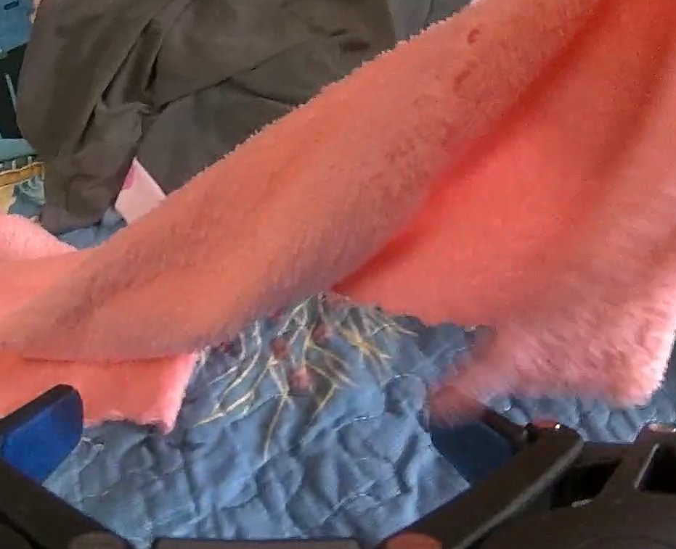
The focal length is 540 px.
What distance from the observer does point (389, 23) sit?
463 millimetres

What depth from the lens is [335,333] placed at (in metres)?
0.277

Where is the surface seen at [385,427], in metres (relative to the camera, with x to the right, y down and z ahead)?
(0.023, 0.068, 0.235)

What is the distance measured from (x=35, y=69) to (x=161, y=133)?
0.465 ft

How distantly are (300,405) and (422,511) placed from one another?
2.94 inches

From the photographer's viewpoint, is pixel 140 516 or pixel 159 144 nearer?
pixel 140 516

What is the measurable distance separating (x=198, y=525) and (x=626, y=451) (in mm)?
168

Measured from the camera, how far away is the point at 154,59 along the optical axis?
1.213 feet

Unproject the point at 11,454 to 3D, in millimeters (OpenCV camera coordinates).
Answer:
(-64, 37, 90)

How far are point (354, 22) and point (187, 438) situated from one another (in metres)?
0.359

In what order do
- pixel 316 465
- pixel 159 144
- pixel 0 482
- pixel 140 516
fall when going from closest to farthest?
pixel 0 482
pixel 140 516
pixel 316 465
pixel 159 144

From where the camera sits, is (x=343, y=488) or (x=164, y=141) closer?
(x=343, y=488)

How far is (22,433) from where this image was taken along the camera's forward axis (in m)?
0.095

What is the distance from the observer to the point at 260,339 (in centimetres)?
27.2

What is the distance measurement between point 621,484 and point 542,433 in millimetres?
25

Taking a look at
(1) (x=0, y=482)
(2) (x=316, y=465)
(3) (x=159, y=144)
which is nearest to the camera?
(1) (x=0, y=482)

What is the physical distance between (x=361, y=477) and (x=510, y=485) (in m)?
0.149

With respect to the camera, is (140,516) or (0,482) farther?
(140,516)

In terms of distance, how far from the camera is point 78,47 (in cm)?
36.4

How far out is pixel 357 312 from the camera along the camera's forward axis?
0.288 m

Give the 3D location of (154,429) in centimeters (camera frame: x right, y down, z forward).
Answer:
(-8.1, 7.1, 22.7)

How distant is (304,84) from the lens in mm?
359

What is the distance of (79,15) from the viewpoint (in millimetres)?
356
